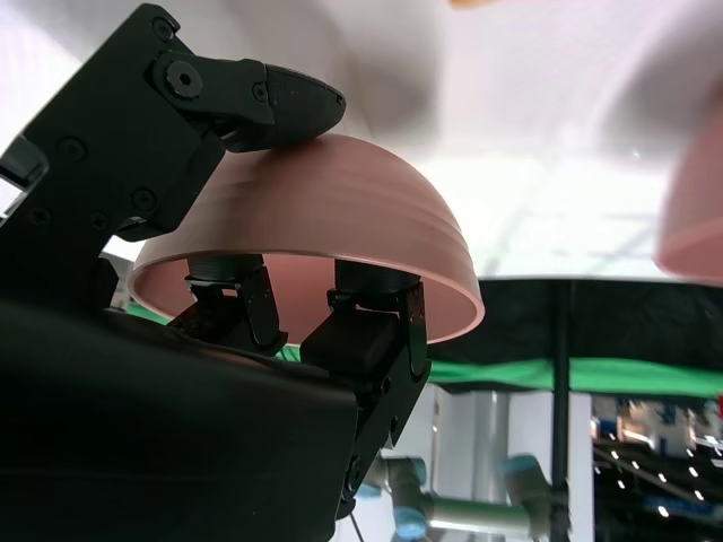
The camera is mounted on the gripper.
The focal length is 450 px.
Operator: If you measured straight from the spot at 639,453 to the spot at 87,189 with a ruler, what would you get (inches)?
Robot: 278.4 in
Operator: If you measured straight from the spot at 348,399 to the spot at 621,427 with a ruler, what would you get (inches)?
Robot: 274.4 in
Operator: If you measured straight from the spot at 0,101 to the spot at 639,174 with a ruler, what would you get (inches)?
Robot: 11.9 in
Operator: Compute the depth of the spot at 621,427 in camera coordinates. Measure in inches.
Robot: 229.4 in
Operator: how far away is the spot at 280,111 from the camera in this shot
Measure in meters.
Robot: 0.098 m
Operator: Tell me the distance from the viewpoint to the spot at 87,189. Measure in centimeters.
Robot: 6.5 cm
